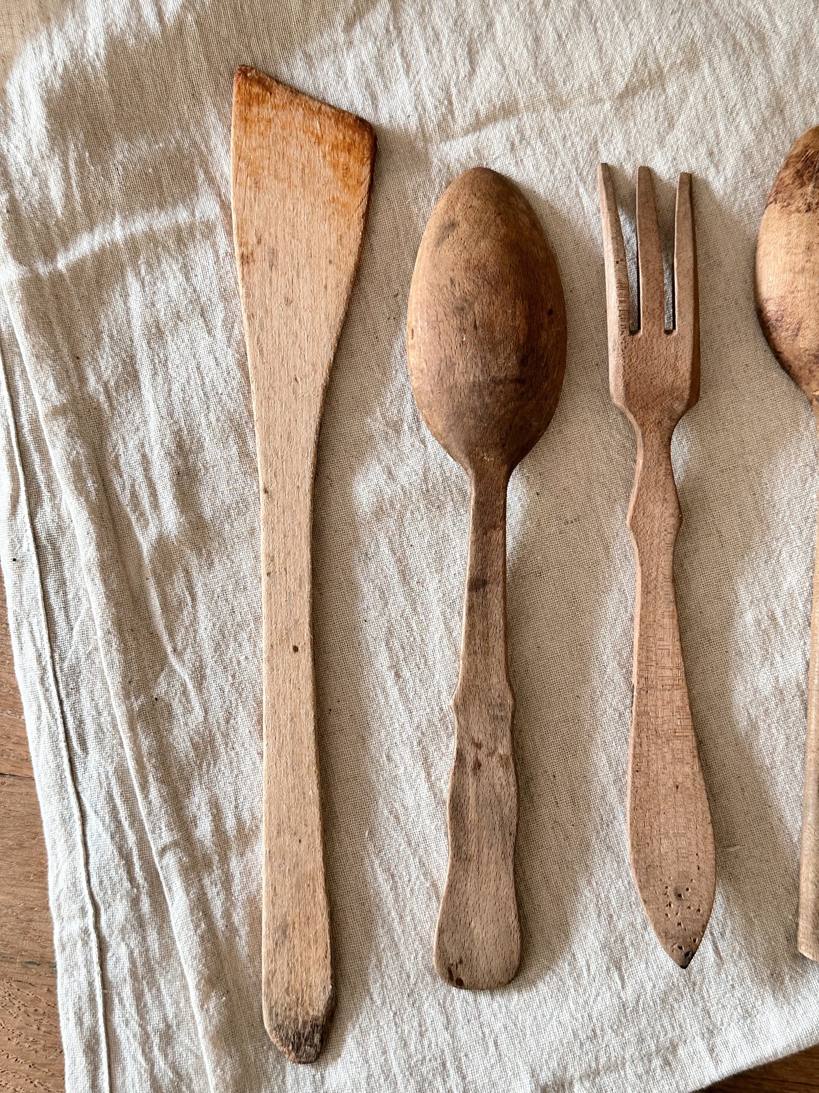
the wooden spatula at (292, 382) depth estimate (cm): 41.4
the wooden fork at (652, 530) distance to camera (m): 0.399
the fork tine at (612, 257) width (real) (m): 0.006
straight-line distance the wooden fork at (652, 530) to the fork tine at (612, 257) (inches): 3.4
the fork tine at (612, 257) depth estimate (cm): 40.7
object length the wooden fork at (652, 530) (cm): 24.2
